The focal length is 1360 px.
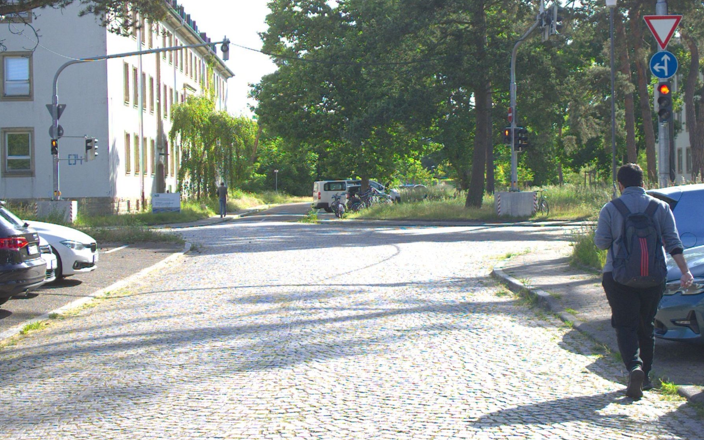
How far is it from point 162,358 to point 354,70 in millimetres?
56584

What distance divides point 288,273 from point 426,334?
32.1 ft

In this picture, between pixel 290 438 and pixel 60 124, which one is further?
pixel 60 124

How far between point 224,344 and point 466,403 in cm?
401

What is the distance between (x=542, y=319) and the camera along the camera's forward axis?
51.5 feet

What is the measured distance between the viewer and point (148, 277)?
78.3 ft

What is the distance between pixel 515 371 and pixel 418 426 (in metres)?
2.72

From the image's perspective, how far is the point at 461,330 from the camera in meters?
13.8

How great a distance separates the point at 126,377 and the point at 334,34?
59.8 meters

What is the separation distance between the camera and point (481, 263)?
26.0 m

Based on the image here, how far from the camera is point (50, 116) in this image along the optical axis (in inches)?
2441

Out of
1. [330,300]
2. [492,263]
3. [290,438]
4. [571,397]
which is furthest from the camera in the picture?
[492,263]

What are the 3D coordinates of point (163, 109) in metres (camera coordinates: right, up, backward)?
(-10.51, 6.12, -75.54)

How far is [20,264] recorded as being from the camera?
15.9m

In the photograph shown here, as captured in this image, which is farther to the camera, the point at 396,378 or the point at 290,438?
the point at 396,378

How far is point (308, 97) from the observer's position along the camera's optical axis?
71.1 meters

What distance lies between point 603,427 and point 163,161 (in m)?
68.0

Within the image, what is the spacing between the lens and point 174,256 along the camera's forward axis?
96.1ft

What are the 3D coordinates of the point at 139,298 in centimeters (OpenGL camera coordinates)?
(-303, -110, -1928)

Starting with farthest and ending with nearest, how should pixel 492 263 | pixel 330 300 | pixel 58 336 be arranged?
pixel 492 263 > pixel 330 300 > pixel 58 336

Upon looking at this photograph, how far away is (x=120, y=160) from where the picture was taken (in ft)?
204

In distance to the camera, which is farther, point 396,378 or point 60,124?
point 60,124

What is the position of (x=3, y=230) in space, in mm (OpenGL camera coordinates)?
(-4077, -117, -15838)
